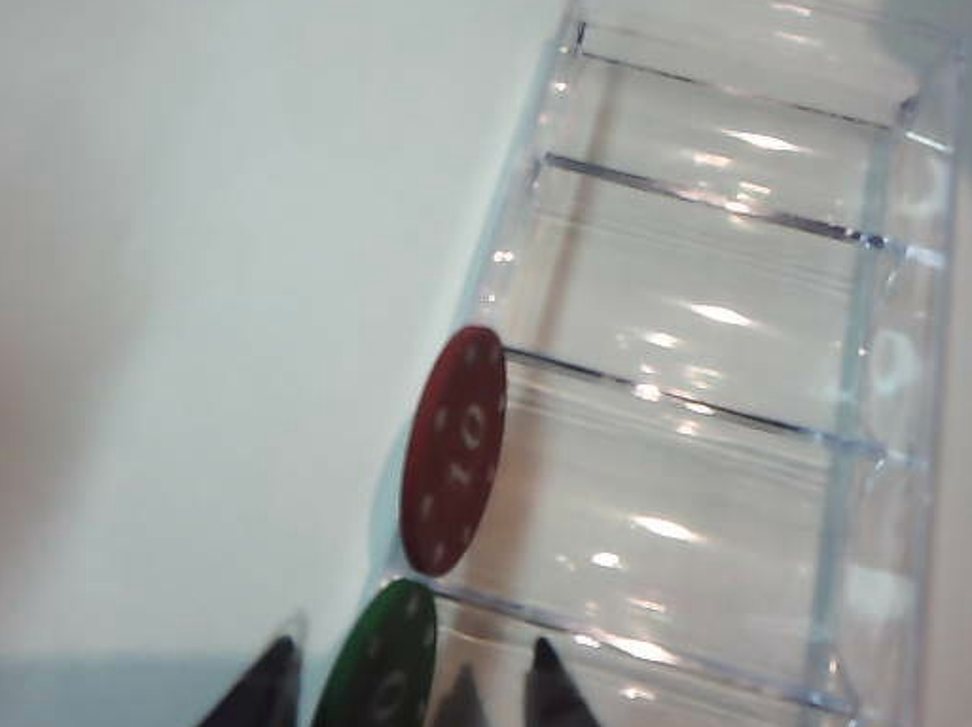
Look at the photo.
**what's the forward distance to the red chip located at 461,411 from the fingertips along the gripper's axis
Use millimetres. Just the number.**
38

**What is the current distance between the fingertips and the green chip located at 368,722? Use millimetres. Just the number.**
19

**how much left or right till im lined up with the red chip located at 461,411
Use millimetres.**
4 to the right

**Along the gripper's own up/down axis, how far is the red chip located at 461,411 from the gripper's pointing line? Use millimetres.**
9 up

